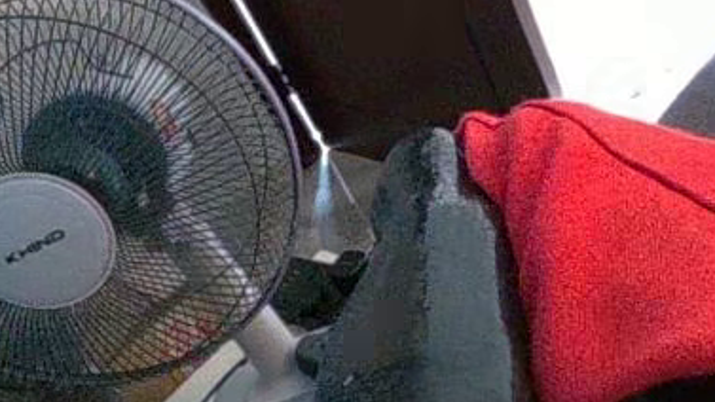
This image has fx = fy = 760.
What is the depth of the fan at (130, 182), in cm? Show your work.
Actual span: about 31.9 cm
Edge pixels: (8, 379), (223, 35)
Span in pixels = sqrt((223 - 8)^2 + (379 - 35)^2) = 406 px
Depth = focal length * actual span / span in pixels = 760 * 31.9 / 406 = 59.7 cm
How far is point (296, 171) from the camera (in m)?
0.584
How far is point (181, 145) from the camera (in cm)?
57.3
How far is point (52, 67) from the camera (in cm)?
54.1
